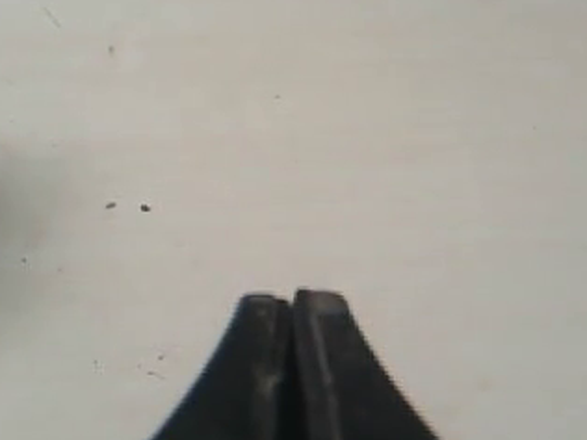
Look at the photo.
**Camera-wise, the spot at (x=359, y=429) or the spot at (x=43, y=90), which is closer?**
the spot at (x=359, y=429)

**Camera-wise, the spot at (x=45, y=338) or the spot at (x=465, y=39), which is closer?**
the spot at (x=45, y=338)

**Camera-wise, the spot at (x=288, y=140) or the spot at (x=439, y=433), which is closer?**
the spot at (x=439, y=433)

